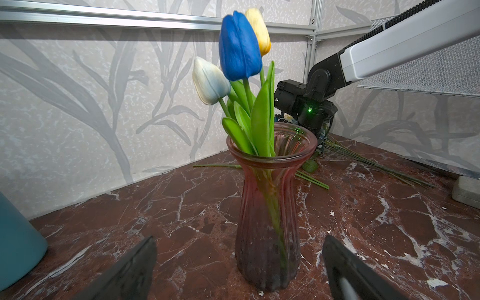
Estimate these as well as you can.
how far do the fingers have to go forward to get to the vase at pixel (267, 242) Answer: Approximately 0.079m.
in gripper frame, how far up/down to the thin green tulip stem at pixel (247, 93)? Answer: Move the gripper 0.063m up.
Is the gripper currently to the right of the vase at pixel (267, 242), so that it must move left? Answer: no
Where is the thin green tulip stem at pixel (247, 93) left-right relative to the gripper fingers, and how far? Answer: 0.007m to the right, more or less.
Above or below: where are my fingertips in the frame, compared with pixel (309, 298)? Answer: The fingertips appear above pixel (309, 298) in the frame.
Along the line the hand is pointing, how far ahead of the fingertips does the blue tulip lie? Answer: Estimated 0.066m.
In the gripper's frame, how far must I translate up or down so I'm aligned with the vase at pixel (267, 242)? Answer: Go 0.108m down.
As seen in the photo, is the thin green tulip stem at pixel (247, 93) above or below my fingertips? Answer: In the photo, the thin green tulip stem at pixel (247, 93) is above the fingertips.
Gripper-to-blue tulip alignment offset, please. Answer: Adjust 0.000m to the left and 0.093m up.
